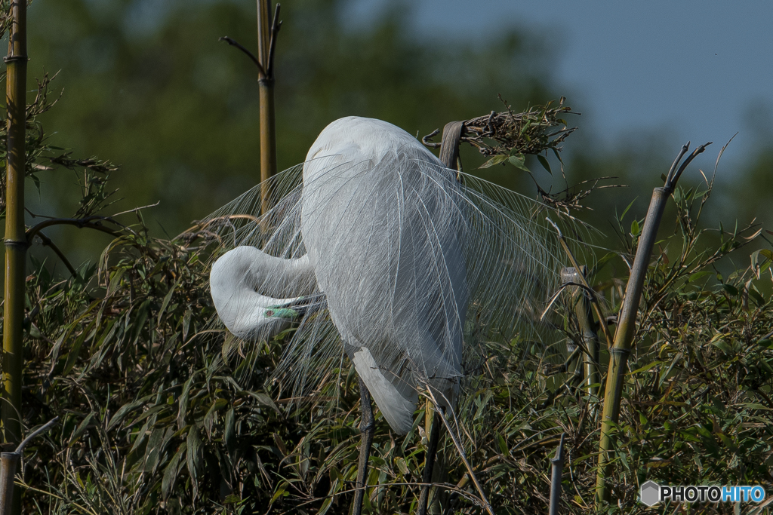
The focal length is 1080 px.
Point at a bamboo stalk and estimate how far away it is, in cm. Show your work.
Position in the image: (630, 324)
Edges: (596, 507), (685, 145)
Apparent size = √((685 - 596)² + (507 - 145)²) = 373 px
Physical size ≈ 54.0 cm
Distance = focal length × physical size / apparent size = 1080 × 54.0 / 373 = 156.4 cm
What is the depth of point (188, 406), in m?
1.835
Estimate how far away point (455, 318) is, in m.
1.597
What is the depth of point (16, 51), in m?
1.648
